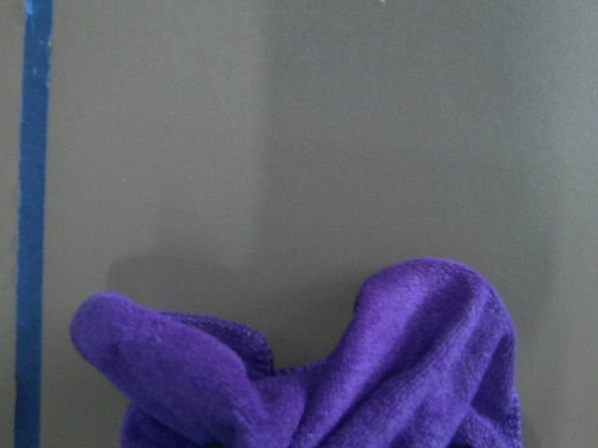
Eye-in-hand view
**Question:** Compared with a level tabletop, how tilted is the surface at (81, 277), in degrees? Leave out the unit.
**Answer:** 0

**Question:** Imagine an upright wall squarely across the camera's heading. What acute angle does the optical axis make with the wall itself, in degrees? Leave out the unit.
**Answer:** 6

